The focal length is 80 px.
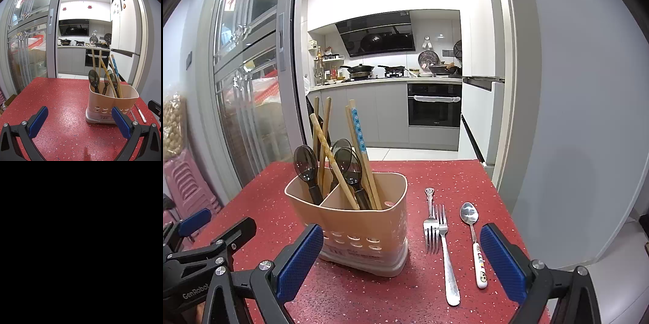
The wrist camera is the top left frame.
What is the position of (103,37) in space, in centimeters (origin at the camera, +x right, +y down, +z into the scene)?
(70.9, -134.0, 200.1)

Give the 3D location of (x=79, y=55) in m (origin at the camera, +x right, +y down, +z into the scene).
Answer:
(-0.026, -0.630, 1.871)

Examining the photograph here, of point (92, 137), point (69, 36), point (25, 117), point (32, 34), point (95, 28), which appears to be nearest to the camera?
point (92, 137)

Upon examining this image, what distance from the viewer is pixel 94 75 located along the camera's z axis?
229 millimetres

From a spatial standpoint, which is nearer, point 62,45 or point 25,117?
point 25,117

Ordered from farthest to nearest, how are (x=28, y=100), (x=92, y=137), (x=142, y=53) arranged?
1. (x=142, y=53)
2. (x=28, y=100)
3. (x=92, y=137)

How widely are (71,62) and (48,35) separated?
1.549 m

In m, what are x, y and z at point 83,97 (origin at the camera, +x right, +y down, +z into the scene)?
(0.015, 0.085, 0.375)

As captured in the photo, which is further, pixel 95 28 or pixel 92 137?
pixel 95 28

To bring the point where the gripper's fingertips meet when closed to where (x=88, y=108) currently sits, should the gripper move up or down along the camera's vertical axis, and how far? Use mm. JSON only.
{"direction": "down", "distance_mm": 45}

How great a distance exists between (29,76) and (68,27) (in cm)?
207.4

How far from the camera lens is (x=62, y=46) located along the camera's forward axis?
182.7 cm

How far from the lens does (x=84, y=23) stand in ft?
5.559

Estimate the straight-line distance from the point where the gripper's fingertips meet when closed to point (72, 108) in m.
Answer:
0.196

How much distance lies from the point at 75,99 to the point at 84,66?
5.511ft

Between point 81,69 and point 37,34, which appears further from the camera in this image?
point 81,69

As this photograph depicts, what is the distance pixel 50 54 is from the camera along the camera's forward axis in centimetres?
50.4

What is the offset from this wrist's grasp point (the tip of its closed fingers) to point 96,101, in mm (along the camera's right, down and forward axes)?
(44, 15, 68)

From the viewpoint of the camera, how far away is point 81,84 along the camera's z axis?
49.5 cm

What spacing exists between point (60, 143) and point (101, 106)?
0.166m

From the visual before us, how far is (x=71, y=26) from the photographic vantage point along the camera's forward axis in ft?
6.374

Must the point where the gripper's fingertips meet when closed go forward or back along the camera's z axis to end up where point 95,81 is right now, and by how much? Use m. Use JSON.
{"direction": "forward", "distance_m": 0.100}

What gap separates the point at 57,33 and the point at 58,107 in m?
0.509

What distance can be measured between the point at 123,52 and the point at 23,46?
1.016 meters

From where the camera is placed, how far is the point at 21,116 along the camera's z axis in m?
0.223

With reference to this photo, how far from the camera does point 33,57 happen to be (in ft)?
1.992

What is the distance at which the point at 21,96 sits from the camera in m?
0.330
